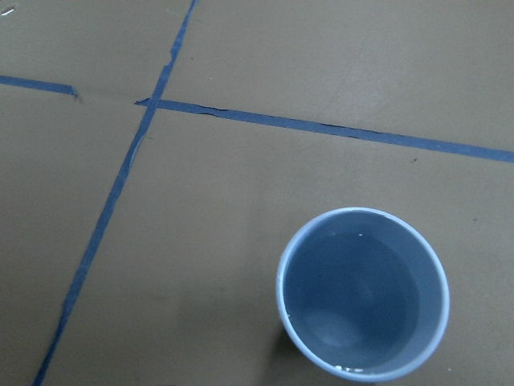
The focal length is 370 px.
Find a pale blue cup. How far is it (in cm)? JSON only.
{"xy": [363, 293], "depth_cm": 24.7}
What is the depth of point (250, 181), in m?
0.312
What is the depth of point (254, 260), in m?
0.285
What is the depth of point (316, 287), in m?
0.255
